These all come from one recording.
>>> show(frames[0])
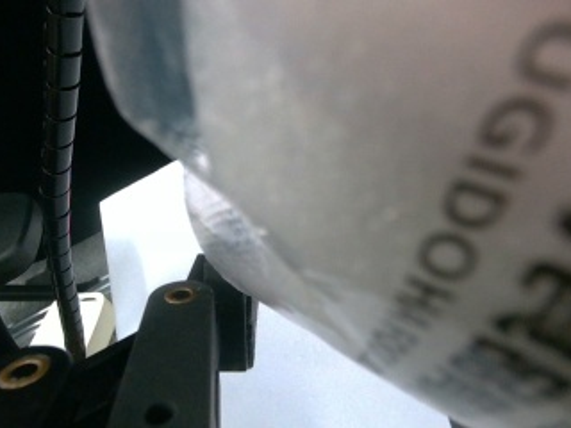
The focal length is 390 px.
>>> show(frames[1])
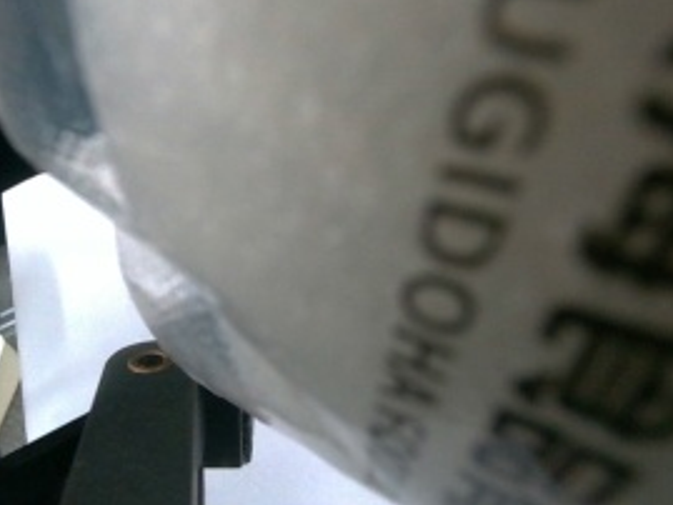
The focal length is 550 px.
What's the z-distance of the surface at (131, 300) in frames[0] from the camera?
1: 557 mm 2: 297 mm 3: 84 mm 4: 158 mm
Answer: 2
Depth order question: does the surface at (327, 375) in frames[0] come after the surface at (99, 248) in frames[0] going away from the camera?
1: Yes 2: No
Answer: 2
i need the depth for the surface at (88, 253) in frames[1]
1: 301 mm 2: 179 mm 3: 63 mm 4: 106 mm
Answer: 1
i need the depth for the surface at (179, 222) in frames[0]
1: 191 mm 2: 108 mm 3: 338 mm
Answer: 3
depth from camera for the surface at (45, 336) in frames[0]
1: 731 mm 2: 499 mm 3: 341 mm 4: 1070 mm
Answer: 4
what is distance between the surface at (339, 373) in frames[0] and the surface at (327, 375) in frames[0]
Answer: 7 mm
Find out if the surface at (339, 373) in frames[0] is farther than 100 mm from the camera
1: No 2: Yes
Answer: 2
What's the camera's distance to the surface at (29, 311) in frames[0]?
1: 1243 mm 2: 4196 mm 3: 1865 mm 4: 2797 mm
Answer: 1
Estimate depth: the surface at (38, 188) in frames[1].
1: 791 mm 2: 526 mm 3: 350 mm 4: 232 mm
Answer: 3
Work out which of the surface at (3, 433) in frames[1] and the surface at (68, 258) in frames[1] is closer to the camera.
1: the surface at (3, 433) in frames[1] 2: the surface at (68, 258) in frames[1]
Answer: 2
